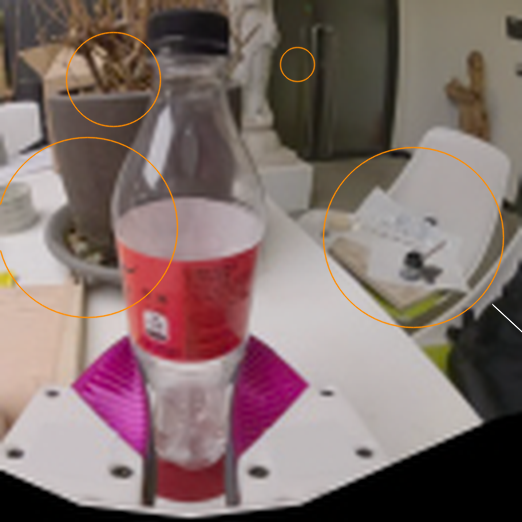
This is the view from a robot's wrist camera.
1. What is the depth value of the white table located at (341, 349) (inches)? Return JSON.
{"estimate_in": 11.9}
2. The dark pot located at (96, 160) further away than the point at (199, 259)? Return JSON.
{"estimate": true}
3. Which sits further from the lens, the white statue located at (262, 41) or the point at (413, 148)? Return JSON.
{"estimate": "point at (413, 148)"}
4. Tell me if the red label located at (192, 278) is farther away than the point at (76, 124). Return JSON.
{"estimate": false}
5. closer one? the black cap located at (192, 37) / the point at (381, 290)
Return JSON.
{"estimate": "black cap located at (192, 37)"}
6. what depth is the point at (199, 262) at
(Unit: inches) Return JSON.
{"estimate_in": 3.7}
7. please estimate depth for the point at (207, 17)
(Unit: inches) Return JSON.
{"estimate_in": 3.2}
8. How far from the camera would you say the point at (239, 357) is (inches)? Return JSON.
{"estimate_in": 5.0}
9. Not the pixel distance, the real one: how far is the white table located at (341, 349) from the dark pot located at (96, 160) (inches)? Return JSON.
{"estimate_in": 11.1}
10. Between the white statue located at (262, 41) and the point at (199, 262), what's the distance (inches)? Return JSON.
{"estimate_in": 83.5}
